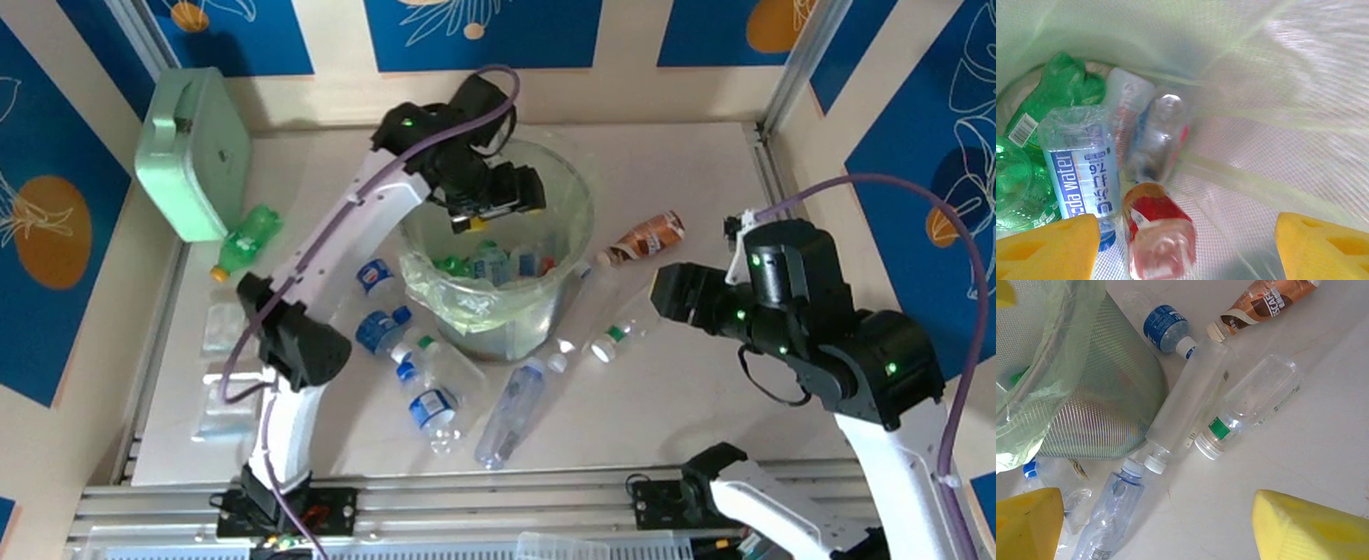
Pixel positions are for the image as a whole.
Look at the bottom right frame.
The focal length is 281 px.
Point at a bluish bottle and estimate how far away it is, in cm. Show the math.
Pixel: (1105, 516)
Edges: (1092, 511), (1126, 528)
Span in pixels = sqrt((1126 - 1092)^2 + (528 - 511)^2) = 38 px
Actual span: about 5.6 cm
Depth = focal length * actual span / span in pixels = 281 * 5.6 / 38 = 41.4 cm
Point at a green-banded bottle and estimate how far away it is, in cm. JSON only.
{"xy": [1251, 402], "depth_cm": 35.6}
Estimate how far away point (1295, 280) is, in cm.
37.6
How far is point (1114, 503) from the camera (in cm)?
41.2
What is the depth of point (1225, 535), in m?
0.373
